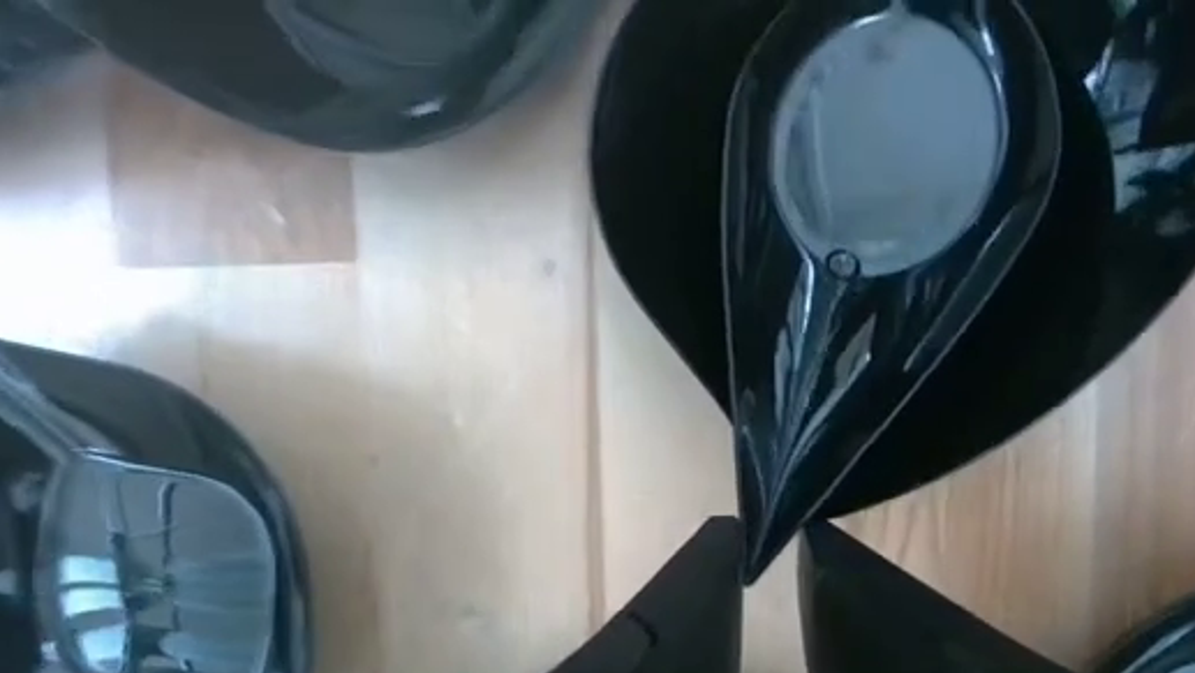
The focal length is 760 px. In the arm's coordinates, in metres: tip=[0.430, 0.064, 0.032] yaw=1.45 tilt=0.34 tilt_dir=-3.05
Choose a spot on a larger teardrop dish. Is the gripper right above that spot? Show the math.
Larger teardrop dish: at (1138, 255)
Going straight down, the gripper lands at: (771, 543)
Offset right in the image ≈ 0.052 m
Offset up in the image ≈ 0.042 m
Image right, in the arm's axes = (cos(yaw), sin(yaw)) = (cos(1.45), sin(1.45)) = (0.121, 0.993)
Image up, in the arm's axes = (-sin(yaw), cos(yaw)) = (-0.993, 0.121)
Move = offset right · image right + offset up · image up = 0.052 · (0.121, 0.993) + 0.042 · (-0.993, 0.121) = (-0.035, 0.057) m
Target = tip + move = (0.430, 0.064) + (-0.035, 0.057) = (0.395, 0.121) m
Distance to move = √((-0.035)² + 0.057²) = 0.067 m
Lined up (within 0.02 m)? 0.067 ≥ 0.02, so no
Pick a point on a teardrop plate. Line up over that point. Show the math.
Teardrop plate: at (870, 209)
Going straight down, the gripper lands at: (771, 543)
Offset right in the image ≈ 0.013 m
Offset up in the image ≈ 0.047 m
Image right, in the arm's axes = (cos(yaw), sin(yaw)) = (cos(1.45), sin(1.45)) = (0.121, 0.993)
Image up, in the arm's axes = (-sin(yaw), cos(yaw)) = (-0.993, 0.121)
Move = offset right · image right + offset up · image up = 0.013 · (0.121, 0.993) + 0.047 · (-0.993, 0.121) = (-0.045, 0.019) m
Target = tip + move = (0.430, 0.064) + (-0.045, 0.019) = (0.385, 0.083) m
Distance to move = √((-0.045)² + 0.019²) = 0.049 m
Lined up already (within 0.02 m)? 0.049 ≥ 0.02, so no
